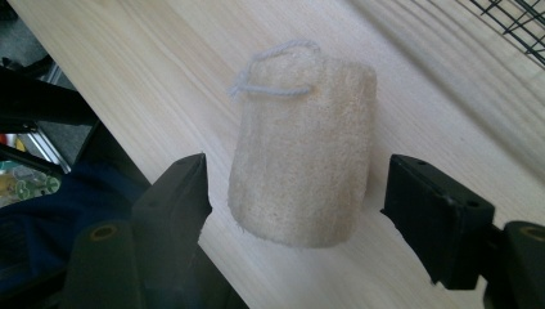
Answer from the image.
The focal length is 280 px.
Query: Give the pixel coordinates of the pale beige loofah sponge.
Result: column 302, row 151
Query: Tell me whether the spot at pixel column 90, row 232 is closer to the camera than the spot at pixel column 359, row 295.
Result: Yes
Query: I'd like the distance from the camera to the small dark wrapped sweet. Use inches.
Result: I can't answer that: there isn't a small dark wrapped sweet in the photo.
